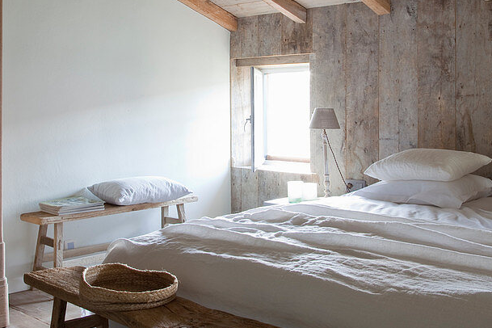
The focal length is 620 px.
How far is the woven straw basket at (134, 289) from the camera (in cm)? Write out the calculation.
Edge pixels: (79, 286), (178, 286)
Actual size ≈ 32.9 cm
Size in the image = 178 - 79 = 99 px
Depth = focal length × actual size / size in the image = 620 × 32.9 / 99 = 206.0 cm
